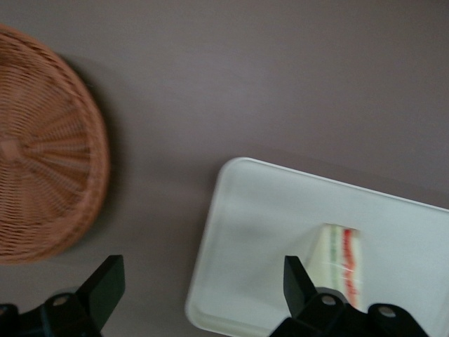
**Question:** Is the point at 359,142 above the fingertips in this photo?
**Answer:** yes

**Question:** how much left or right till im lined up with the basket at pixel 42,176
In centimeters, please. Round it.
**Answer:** 24 left

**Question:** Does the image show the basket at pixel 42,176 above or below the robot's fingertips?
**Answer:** above

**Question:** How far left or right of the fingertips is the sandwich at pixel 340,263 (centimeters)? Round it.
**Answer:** 15 right

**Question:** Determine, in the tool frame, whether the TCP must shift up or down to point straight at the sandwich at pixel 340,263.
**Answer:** down

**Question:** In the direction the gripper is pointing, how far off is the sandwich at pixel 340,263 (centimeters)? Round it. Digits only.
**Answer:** 14

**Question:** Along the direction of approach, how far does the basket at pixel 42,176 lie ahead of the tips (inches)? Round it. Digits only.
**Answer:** 8

